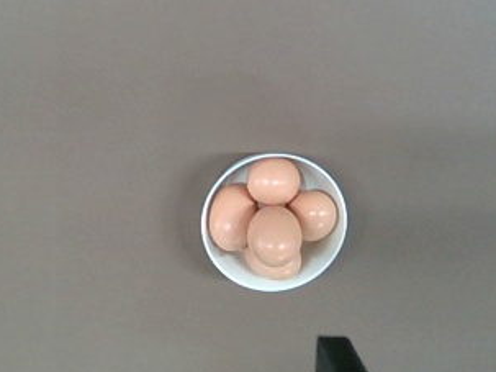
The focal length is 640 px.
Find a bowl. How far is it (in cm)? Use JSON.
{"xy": [316, 256], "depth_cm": 53.4}
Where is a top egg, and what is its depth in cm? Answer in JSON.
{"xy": [274, 177], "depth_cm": 49.9}
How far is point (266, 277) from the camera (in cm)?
52.5
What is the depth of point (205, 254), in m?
0.568
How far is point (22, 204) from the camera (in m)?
0.557
